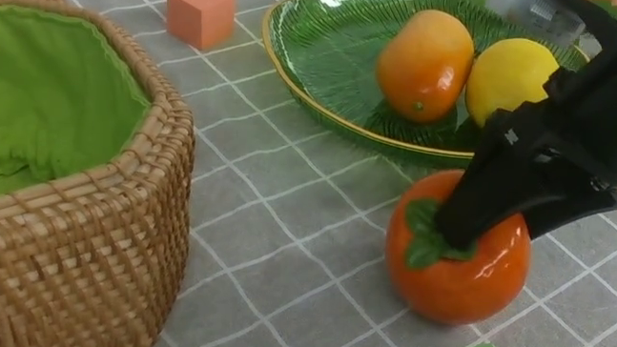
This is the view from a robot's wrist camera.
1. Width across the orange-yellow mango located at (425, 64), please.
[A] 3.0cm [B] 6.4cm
[B]
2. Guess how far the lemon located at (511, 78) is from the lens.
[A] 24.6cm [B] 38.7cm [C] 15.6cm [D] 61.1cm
[D]
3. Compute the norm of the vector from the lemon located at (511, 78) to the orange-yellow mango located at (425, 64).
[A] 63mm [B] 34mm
[A]
